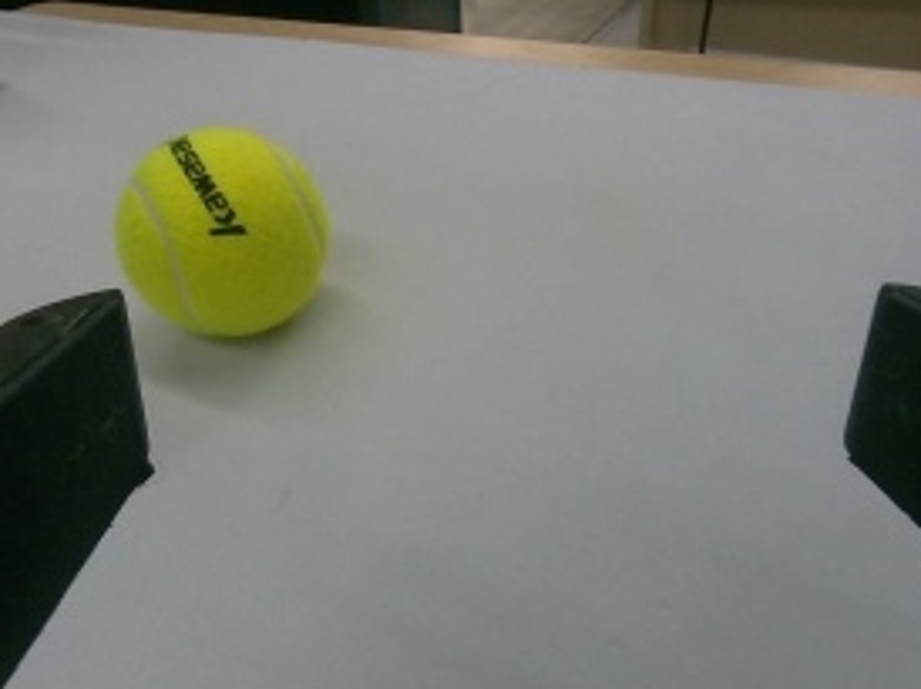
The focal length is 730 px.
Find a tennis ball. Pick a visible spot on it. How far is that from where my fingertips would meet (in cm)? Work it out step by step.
Where the fingertips would meet: pixel (500, 371), depth: about 11.2 cm
Tennis ball: pixel (223, 220), depth: about 20.9 cm
Forward = object depth - fingertip depth = 20.9 - 11.2 = 9.7 cm
Right of the fingertips: about -7.2 cm
Down from the fingertips: about -3.8 cm
Straight-line distance = sqrt(forward^2 + right^2 + down^2) = sqrt(9.7^2 + (-7.2)^2 + (-3.8)^2) = 12.7 cm
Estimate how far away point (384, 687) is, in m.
0.151
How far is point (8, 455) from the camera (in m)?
0.066
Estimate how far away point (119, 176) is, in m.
0.356
